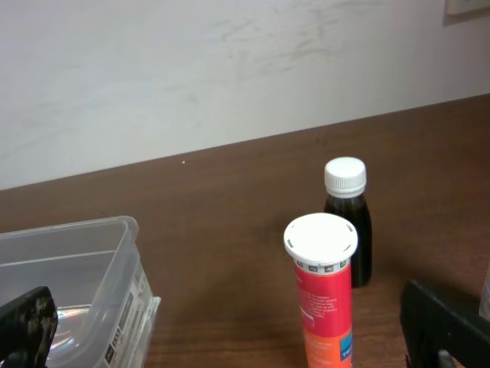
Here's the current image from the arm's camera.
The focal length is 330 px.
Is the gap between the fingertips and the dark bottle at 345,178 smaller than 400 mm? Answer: yes
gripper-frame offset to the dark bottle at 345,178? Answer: 96 mm to the right / 28 mm down / 154 mm forward
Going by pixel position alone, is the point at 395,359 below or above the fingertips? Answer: below
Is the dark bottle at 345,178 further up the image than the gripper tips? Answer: yes
